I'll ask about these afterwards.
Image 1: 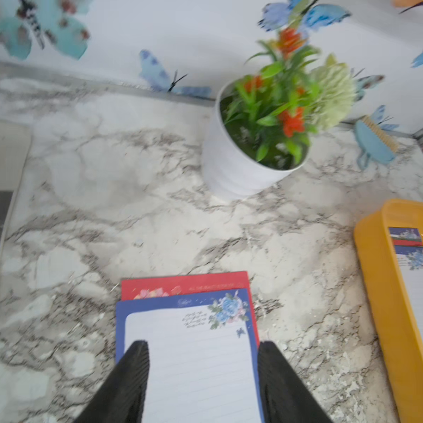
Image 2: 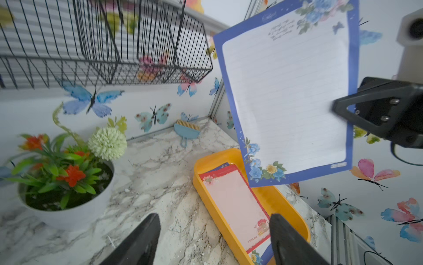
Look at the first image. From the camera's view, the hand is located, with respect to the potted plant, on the left.
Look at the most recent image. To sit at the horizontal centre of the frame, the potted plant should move right.
